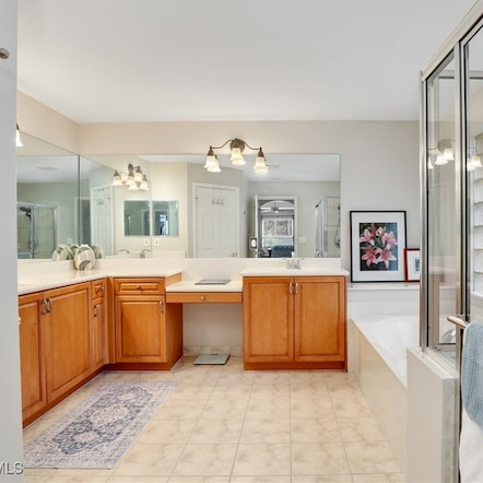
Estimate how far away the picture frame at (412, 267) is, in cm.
356.4
